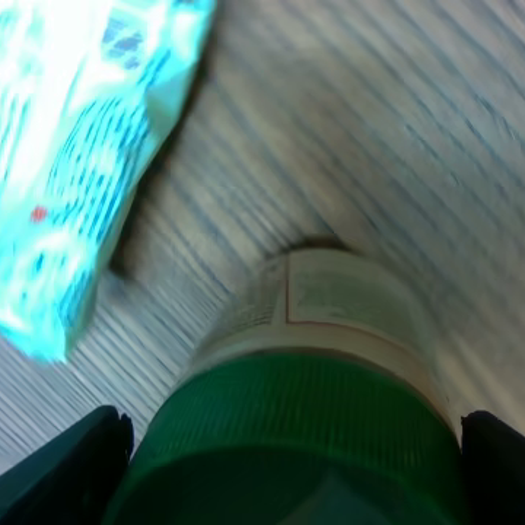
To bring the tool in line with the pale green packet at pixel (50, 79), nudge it left.
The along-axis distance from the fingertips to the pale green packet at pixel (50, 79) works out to 68 millimeters.
